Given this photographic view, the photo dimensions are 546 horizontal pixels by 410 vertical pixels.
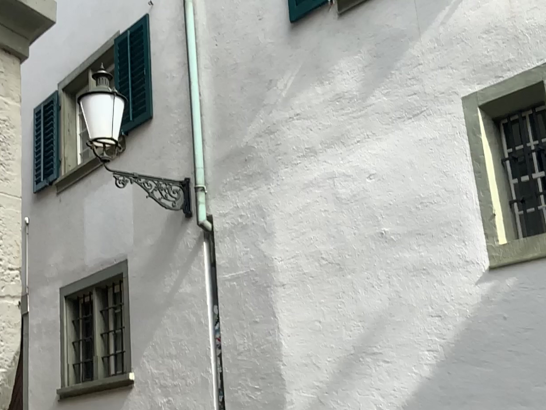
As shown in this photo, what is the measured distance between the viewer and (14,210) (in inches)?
80.1

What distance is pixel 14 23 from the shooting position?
2154 millimetres

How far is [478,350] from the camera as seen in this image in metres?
4.89

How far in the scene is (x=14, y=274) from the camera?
1971mm

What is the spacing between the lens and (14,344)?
194 cm

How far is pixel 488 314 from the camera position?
4.88 m

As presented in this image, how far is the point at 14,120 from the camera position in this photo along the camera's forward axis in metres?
2.13
